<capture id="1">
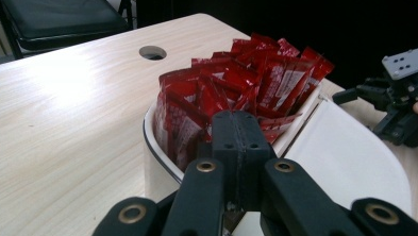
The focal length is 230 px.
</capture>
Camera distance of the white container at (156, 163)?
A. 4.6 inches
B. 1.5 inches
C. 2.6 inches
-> A
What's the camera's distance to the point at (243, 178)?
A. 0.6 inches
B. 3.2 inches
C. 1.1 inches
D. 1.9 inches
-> B
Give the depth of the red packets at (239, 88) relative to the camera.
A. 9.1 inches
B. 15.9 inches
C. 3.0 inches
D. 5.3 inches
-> D
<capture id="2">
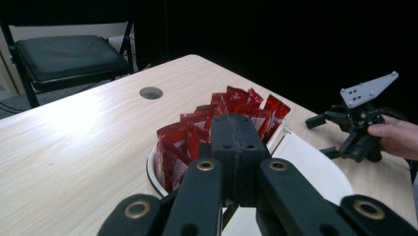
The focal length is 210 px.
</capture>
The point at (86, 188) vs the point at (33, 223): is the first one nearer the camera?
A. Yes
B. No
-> B
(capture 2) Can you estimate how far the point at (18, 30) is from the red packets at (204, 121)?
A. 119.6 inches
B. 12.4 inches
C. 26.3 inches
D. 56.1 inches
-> D
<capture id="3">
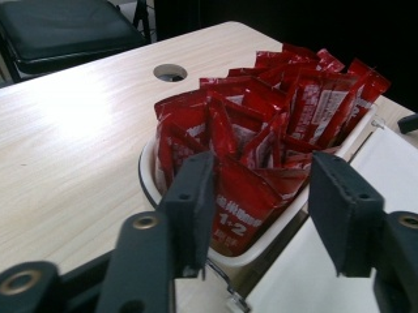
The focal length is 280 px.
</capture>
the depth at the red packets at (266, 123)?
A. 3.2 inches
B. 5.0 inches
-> B
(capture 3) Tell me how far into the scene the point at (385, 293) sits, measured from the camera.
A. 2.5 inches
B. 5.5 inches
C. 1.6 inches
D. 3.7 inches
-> A
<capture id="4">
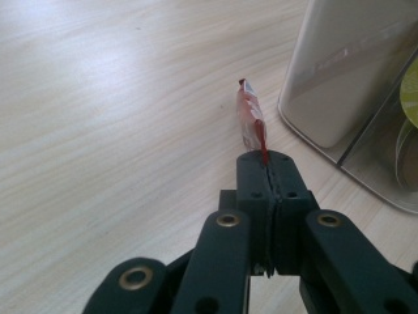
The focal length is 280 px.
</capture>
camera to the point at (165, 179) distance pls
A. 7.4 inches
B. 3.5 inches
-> A
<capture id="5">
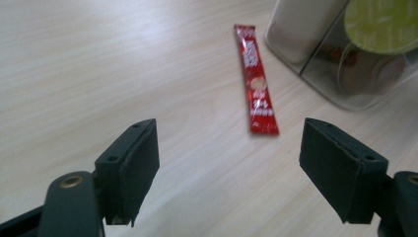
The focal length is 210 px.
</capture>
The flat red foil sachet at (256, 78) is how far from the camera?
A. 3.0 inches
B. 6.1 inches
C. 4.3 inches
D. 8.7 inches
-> D
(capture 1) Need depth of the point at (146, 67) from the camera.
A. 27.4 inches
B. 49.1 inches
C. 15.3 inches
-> C
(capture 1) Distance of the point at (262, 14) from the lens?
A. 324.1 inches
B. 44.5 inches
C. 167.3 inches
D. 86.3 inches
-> B
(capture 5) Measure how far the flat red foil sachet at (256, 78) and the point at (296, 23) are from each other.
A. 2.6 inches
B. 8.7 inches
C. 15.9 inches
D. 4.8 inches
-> A
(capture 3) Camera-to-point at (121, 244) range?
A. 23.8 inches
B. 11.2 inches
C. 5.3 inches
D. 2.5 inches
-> D
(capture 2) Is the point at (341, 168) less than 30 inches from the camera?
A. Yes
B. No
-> A
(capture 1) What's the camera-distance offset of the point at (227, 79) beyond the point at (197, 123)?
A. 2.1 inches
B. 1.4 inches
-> B
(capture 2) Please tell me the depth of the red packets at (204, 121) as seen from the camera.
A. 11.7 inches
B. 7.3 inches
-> B
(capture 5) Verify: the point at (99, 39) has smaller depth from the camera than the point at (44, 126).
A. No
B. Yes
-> A
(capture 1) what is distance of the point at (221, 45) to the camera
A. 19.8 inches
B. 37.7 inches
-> A
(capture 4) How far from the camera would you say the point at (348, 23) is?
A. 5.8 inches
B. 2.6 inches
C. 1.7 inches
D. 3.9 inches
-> A
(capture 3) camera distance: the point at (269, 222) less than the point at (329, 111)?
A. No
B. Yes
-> B
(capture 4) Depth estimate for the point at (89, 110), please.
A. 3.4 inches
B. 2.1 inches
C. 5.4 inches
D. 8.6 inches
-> D
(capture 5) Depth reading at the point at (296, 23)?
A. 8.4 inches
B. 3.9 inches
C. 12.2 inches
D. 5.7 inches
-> A
